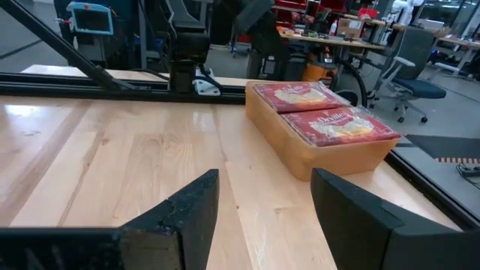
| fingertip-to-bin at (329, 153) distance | 25.5 centimetres. |
